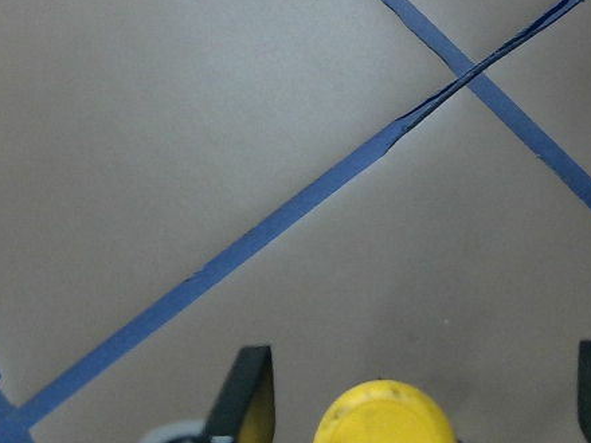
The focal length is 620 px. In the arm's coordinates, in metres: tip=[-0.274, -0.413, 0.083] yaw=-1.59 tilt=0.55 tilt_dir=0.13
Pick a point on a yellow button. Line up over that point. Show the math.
Yellow button: pixel (383, 422)
Spot straight below the gripper: (431, 389)
Gap right in the image ≈ -0.012 m
Gap up in the image ≈ -0.012 m
Image right, in the arm's axes = (cos(yaw), sin(yaw)) = (cos(-1.59), sin(-1.59)) = (-0.019, -1.000)
Image up, in the arm's axes = (-sin(yaw), cos(yaw)) = (1.000, -0.019)
Move = gap right * image right + gap up * image up = -0.012 * (-0.019, -1.000) + (-0.012) * (1.000, -0.019) = (-0.012, 0.012) m
Target = tip + move = (-0.274, -0.413) + (-0.012, 0.012) = (-0.286, -0.401) m
Length of the move = sqrt((-0.012)^2 + 0.012^2) = 0.017 m
Lined up already (within 0.02 m)? 0.017 < 0.02, so yes
